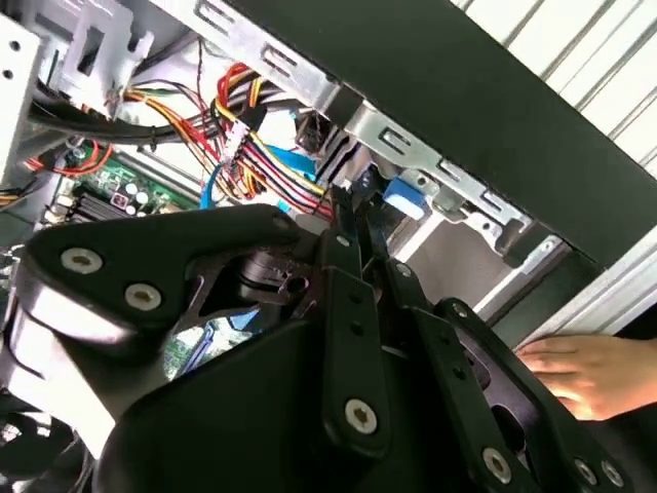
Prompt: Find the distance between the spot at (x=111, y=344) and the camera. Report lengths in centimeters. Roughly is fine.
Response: ~7 cm

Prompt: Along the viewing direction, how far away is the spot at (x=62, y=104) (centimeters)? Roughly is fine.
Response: ~20 cm

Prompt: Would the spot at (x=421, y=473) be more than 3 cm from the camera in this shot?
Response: Yep

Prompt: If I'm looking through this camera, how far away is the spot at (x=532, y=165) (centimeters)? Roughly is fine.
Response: ~14 cm

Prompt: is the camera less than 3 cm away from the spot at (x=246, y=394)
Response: Nope

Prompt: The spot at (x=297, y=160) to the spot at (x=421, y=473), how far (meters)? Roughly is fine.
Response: ~0.17 m

